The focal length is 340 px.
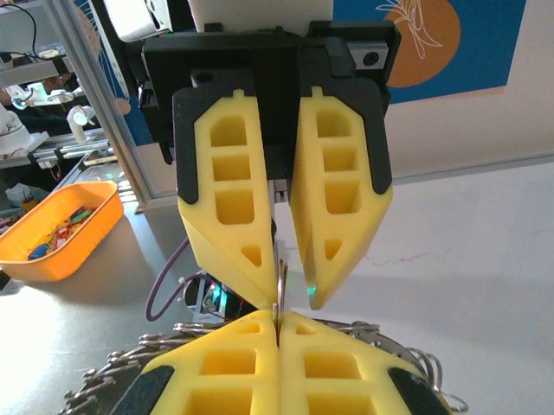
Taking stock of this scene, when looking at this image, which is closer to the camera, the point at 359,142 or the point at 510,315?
the point at 359,142

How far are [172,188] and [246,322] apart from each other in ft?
2.417

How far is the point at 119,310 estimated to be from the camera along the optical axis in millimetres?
524

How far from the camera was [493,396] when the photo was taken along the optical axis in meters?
0.352

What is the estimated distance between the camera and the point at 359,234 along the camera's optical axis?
0.098 metres

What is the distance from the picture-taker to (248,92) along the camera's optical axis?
111 millimetres

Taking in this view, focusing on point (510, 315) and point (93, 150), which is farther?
point (93, 150)

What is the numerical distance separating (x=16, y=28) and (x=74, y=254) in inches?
18.22

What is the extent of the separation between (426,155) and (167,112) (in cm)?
73.7

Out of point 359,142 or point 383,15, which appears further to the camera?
point 383,15

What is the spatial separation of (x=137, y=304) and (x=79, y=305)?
0.104m

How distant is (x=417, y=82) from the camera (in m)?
0.659

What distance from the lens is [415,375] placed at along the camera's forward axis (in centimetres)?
6.1

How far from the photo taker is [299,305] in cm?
48.4

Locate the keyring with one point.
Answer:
(280, 298)

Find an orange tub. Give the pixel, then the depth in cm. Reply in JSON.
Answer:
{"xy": [77, 251], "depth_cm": 60.3}

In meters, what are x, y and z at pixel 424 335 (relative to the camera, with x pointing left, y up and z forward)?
(-0.185, -0.158, 0.418)

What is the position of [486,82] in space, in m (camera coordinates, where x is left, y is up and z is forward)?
(-0.417, 0.248, 0.667)

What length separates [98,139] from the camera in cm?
108.9
